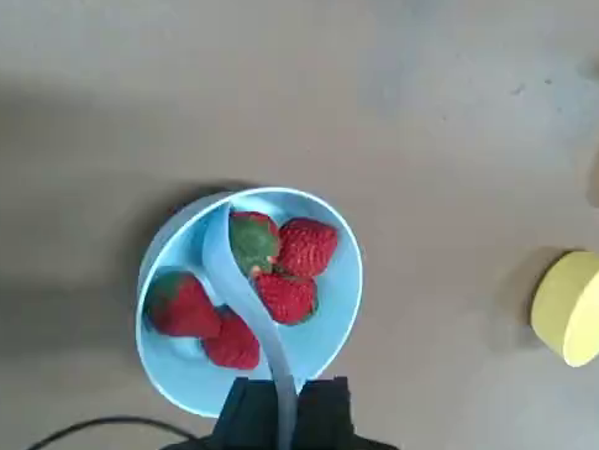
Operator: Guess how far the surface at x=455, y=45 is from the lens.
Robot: 12 in, roughly.
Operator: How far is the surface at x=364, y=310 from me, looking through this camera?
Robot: That's 13 in.
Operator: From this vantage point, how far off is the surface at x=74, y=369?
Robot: 10 in.
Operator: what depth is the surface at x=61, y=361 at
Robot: Maybe 9 in.
